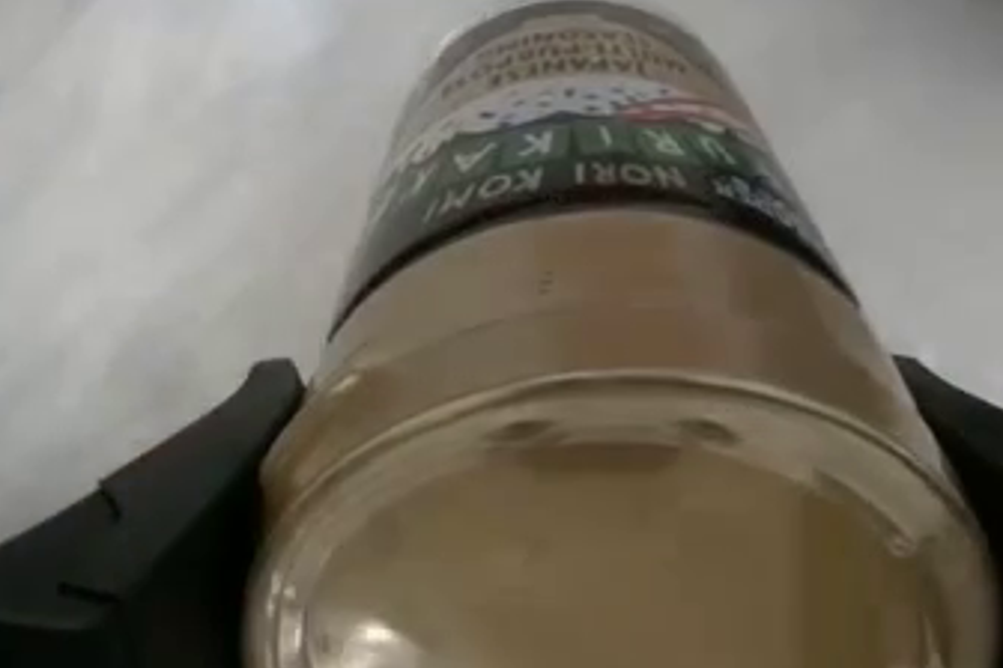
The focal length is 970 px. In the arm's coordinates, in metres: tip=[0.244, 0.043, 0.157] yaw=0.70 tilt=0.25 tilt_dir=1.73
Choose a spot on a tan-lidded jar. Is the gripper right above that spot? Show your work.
Tan-lidded jar: at (622, 559)
Spot straight below the gripper: (584, 413)
Gap right in the image ≈ -0.006 m (as if seen from straight overhead; perspective puts the point's pixel right of the landing spot)
Gap up in the image ≈ 0.002 m
Image right, in the arm's axes = (cos(yaw), sin(yaw)) = (cos(0.70), sin(0.70)) = (0.765, 0.644)
Image up, in the arm's axes = (-sin(yaw), cos(yaw)) = (-0.644, 0.765)
Move = gap right × image right + gap up × image up = -0.006 × (0.765, 0.644) + 0.002 × (-0.644, 0.765) = (-0.006, -0.002) m
Goal = tip + move = (0.244, 0.043) + (-0.006, -0.002) = (0.238, 0.041) m
Length of the move = √((-0.006)² + (-0.002)²) = 0.006 m
Lined up (within 0.02 m)? 0.006 < 0.02, so yes
